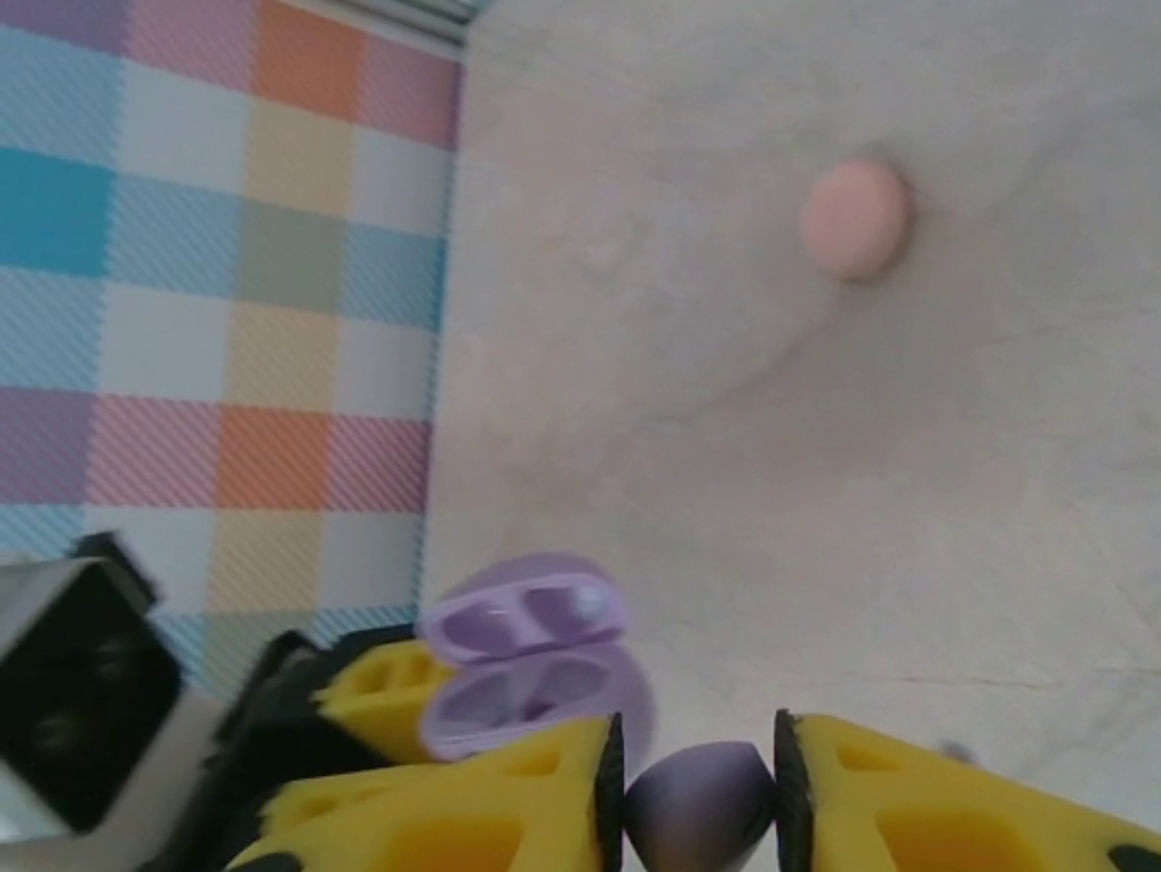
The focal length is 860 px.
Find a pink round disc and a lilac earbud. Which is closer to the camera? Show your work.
Pink round disc: at (857, 216), depth ≈ 34.1 cm
Lilac earbud: at (698, 814), depth ≈ 8.6 cm
Compare the depths: 8.6 < 34.1
Closer to the camera: lilac earbud
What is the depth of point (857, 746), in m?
0.080
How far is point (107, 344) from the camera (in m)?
0.660
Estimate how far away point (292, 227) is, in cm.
74.0
